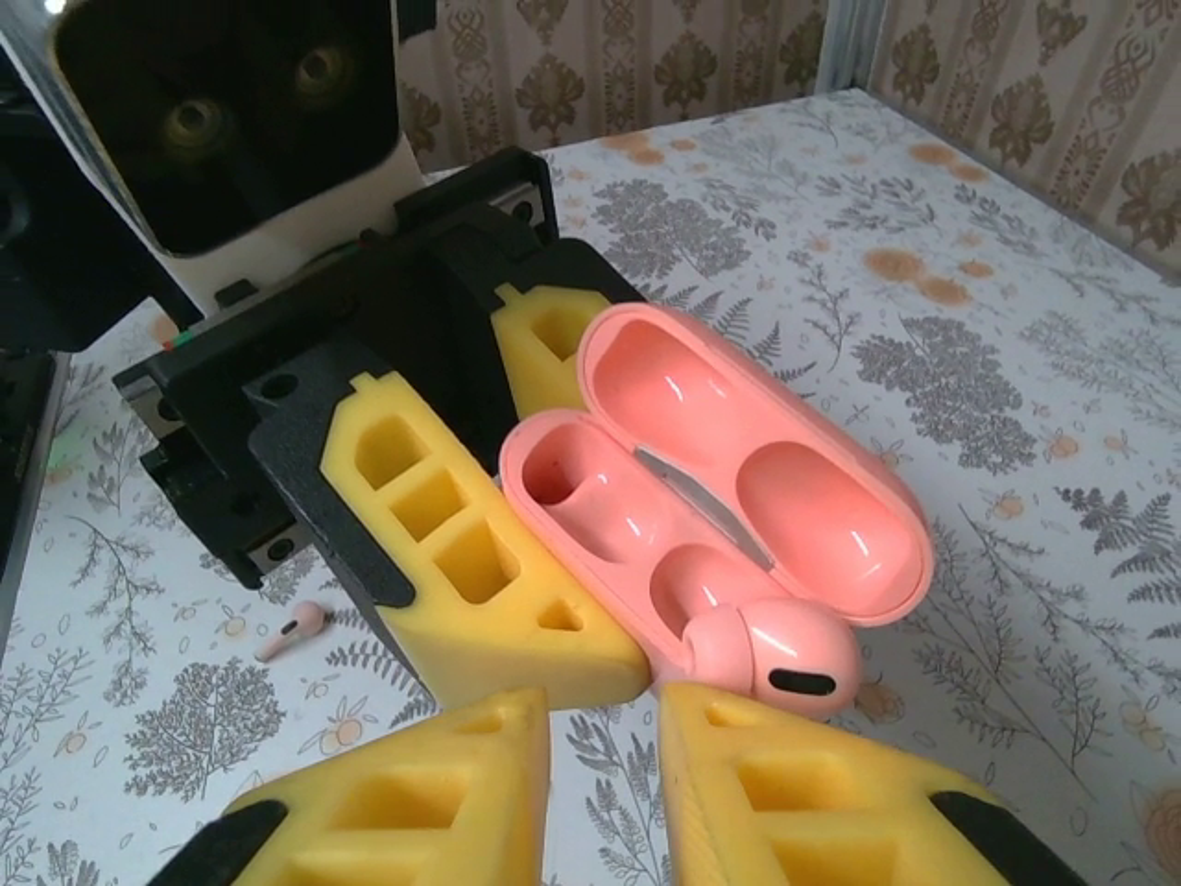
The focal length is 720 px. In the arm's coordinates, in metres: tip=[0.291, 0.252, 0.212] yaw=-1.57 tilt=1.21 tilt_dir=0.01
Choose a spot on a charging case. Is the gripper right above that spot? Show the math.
Charging case: at (739, 480)
Spot straight below the gripper: below the picture
Gap right in the picture ≈ 0.020 m
Gap up in the picture ≈ 0.029 m
Picture right, in the arm's axes = (cos(yaw), sin(yaw)) = (cos(-1.57), sin(-1.57)) = (0.001, -1.000)
Picture up, in the arm's axes = (-sin(yaw), cos(yaw)) = (1.000, 0.001)
Move = gap right × picture right + gap up × picture up = 0.020 × (0.001, -1.000) + 0.029 × (1.000, 0.001) = (0.029, -0.020) m
New position = tip + move = (0.291, 0.252) + (0.029, -0.020) = (0.320, 0.232) m
Distance to move = √(0.029² + (-0.020)²) = 0.035 m
Lined up (within 0.02 m)? 0.035 ≥ 0.02, so no
